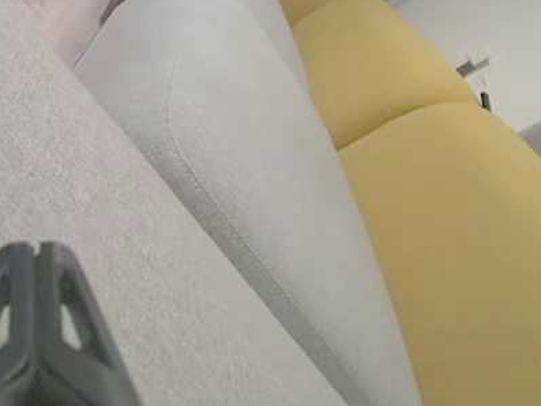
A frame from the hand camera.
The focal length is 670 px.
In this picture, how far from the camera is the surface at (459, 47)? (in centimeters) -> 266.2 cm
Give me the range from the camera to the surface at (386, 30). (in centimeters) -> 228.3 cm
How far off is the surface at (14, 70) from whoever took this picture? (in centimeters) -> 31.1 cm
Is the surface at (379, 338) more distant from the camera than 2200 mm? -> no
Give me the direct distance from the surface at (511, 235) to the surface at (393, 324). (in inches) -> 13.9 in
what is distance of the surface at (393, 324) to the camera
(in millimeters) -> 982 mm
